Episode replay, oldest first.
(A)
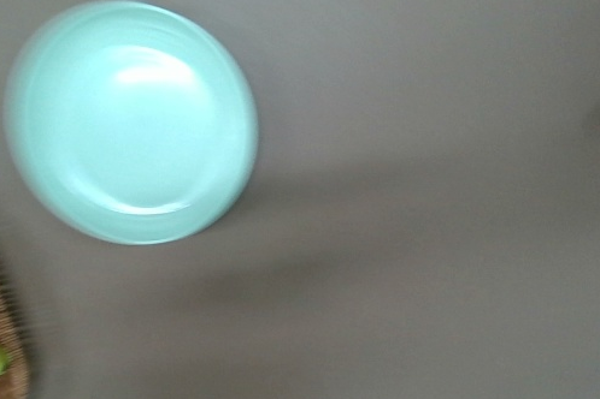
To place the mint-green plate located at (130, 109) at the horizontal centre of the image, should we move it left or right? right
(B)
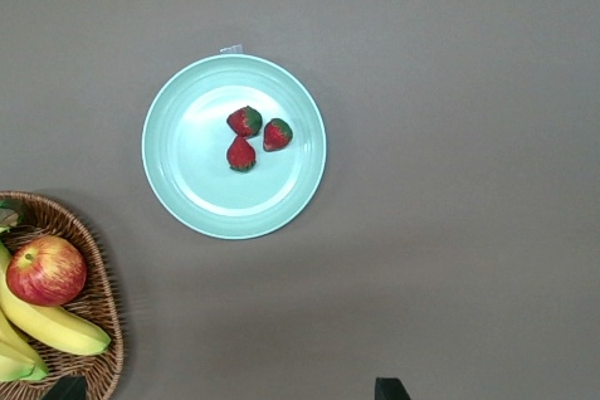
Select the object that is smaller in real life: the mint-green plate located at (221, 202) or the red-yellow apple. the red-yellow apple
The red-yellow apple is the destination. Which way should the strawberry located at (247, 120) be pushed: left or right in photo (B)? left
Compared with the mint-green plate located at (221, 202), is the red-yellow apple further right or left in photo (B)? left
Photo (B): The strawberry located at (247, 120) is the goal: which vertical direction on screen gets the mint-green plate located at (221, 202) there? up
